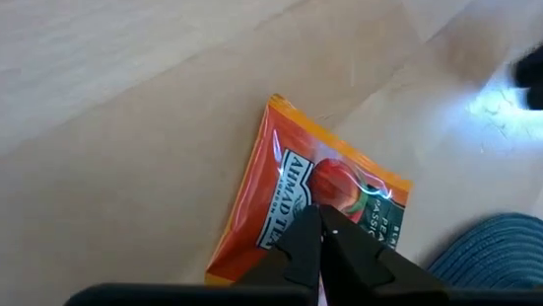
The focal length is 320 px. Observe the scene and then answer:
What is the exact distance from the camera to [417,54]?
153 mm

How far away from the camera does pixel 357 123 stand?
12.6 cm

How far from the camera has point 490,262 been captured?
162 millimetres

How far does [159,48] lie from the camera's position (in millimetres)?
86

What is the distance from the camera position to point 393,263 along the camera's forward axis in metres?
0.065

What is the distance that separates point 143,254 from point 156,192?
0.015 meters

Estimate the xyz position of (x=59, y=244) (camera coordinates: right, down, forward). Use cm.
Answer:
(-4.7, 2.0, 7.1)

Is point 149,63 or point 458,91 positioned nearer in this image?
point 149,63

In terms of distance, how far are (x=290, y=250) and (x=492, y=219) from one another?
156 millimetres

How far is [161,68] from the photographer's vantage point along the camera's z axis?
0.279 feet

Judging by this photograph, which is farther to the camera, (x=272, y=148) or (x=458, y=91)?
(x=458, y=91)

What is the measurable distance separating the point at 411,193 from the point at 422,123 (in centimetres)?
3.4

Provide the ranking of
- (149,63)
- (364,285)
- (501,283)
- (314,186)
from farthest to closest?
1. (501,283)
2. (314,186)
3. (149,63)
4. (364,285)

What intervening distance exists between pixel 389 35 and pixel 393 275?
117 millimetres

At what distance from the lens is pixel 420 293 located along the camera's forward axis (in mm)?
43

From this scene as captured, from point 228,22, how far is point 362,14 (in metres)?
0.065

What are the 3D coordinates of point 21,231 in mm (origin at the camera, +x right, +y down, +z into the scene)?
(-53, 17, 68)

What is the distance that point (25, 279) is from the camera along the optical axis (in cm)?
6.7

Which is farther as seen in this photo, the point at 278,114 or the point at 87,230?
the point at 278,114

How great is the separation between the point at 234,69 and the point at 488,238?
0.160 m

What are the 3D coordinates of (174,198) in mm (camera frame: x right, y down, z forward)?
(-25, 12, 83)

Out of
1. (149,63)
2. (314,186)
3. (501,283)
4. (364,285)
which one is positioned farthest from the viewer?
(501,283)

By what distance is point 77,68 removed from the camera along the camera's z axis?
0.077 meters
